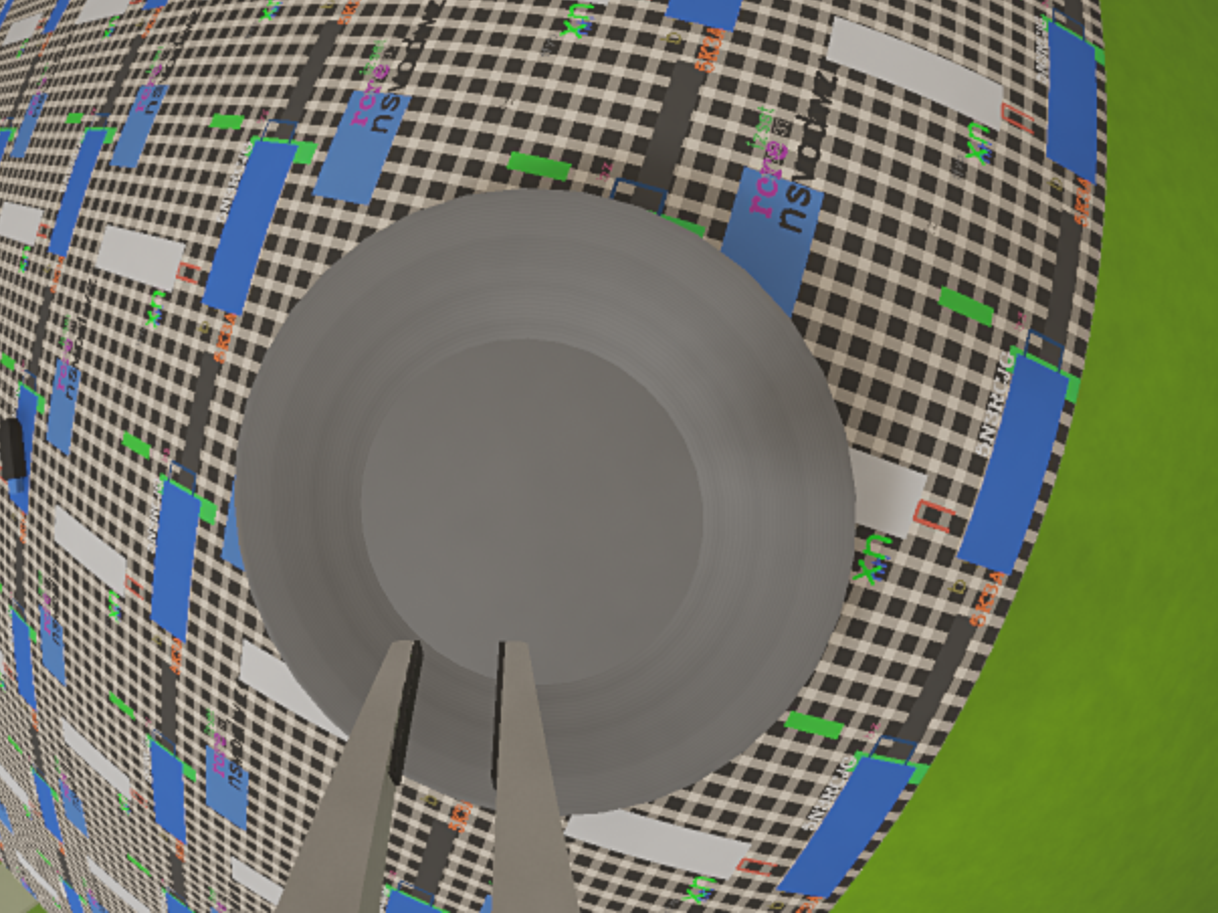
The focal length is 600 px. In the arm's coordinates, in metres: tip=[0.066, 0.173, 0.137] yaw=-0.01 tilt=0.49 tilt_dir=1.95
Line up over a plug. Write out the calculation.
Plug: pixel (13, 453)
Where the gripper would land: (525, 575)
Error right in the image ≈ -0.324 m
Error up in the image ≈ 0.043 m
Image right, in the arm's axes = (cos(yaw), sin(yaw)) = (cos(-0.01), sin(-0.01)) = (1.000, -0.010)
Image up, in the arm's axes = (-sin(yaw), cos(yaw)) = (0.010, 1.000)
Move = error right × image right + error up × image up = -0.324 × (1.000, -0.010) + 0.043 × (0.010, 1.000) = (-0.324, 0.046) m
New position = tip + move = (0.066, 0.173) + (-0.324, 0.046) = (-0.258, 0.219) m
Length of the move = √((-0.324)² + 0.046²) = 0.327 m
Lined up already (within 0.02 m)? 0.327 ≥ 0.02, so no
